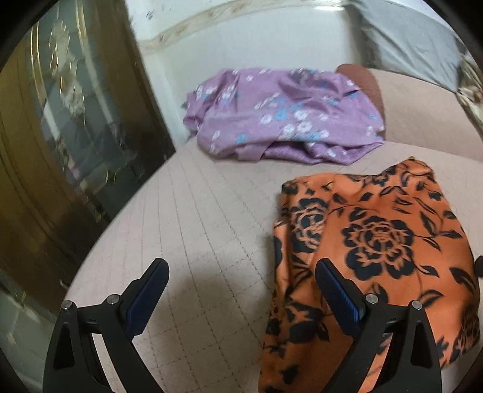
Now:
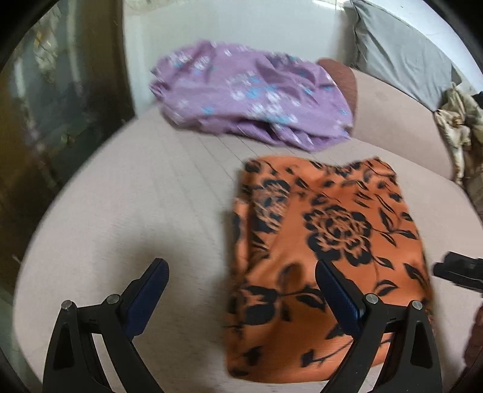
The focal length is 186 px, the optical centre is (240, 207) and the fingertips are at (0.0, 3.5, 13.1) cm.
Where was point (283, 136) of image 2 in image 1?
[317, 153]
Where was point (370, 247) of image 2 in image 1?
[412, 255]
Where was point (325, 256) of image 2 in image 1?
[365, 272]
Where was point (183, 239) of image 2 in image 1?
[226, 265]
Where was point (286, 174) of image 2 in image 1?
[322, 191]
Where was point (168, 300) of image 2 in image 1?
[211, 324]
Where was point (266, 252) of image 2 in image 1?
[307, 272]
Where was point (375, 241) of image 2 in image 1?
[418, 249]
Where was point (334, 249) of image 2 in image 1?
[374, 263]
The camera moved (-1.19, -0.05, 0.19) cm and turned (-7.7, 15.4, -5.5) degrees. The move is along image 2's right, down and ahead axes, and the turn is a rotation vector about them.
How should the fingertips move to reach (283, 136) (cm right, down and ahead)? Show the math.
In image 1: (317, 153)
Lens distortion: too large to triangulate
Depth ≈ 32.0 cm
Right of the camera ≈ 8.0 cm
Down from the camera ≈ -13.2 cm
From the fingertips = (right, down, depth) - fingertips = (8.0, -13.2, 32.0) - (0.0, 3.5, 13.1) = (8.0, -16.7, 18.9) cm
If I closed now, would that point be between the fingertips? no
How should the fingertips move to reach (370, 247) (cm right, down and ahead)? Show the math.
In image 1: (412, 255)
Lens distortion: too large to triangulate
Depth ≈ 13.7 cm
Right of the camera ≈ 11.9 cm
Down from the camera ≈ 3.6 cm
From the fingertips = (right, down, depth) - fingertips = (11.9, 3.6, 13.7) - (0.0, 3.5, 13.1) = (11.9, 0.1, 0.6) cm
If I closed now, would that point be between the fingertips? no
